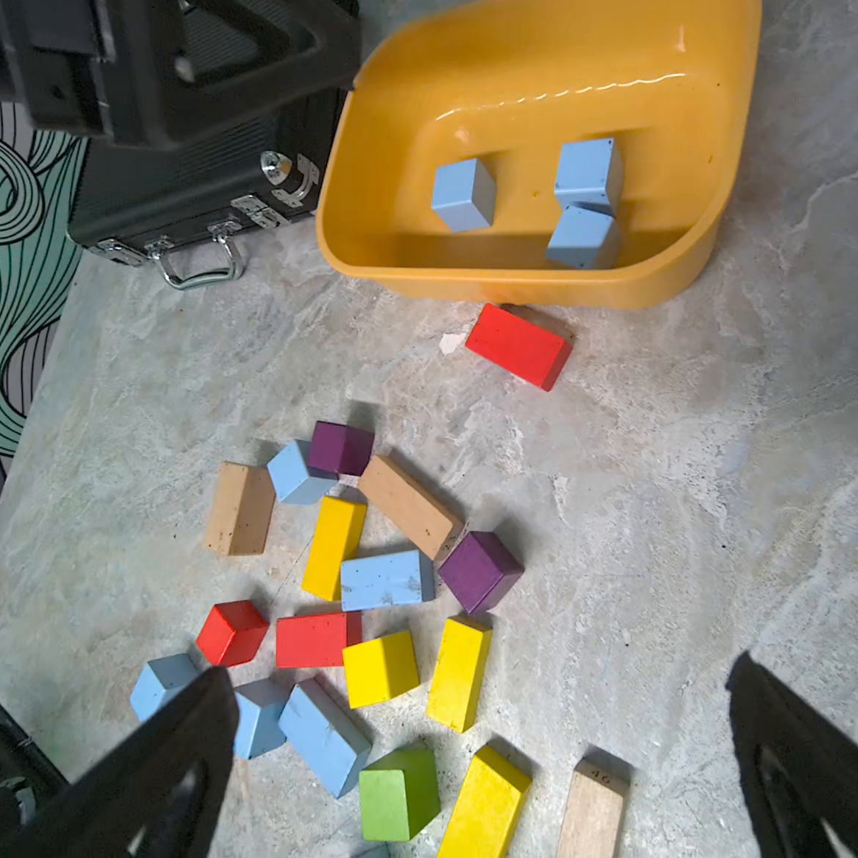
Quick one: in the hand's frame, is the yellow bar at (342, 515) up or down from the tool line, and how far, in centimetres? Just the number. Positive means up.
-11.6

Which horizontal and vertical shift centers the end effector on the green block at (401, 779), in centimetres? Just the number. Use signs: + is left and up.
(+3.7, -18.8)

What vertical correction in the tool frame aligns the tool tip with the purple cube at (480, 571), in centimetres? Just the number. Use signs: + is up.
-9.9

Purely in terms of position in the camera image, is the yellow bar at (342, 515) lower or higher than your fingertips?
higher

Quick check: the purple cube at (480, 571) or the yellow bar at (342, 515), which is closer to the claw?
purple cube

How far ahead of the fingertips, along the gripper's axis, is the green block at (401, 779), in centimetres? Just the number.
8.8

